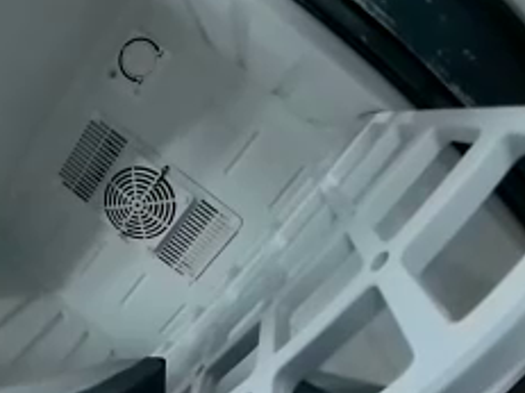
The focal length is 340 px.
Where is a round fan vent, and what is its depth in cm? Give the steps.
Location: (139, 205)
Edge pixels: (130, 166), (150, 238)
Size in the image = sqrt((150 - 130)^2 + (238 - 166)^2) = 75 px
Real size ≈ 8.3 cm
Distance = focal length * real size / size in the image = 340 * 8.3 / 75 = 37.6 cm
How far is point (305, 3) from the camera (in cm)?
12.6
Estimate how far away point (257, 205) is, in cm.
36.4
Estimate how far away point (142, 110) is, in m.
0.35
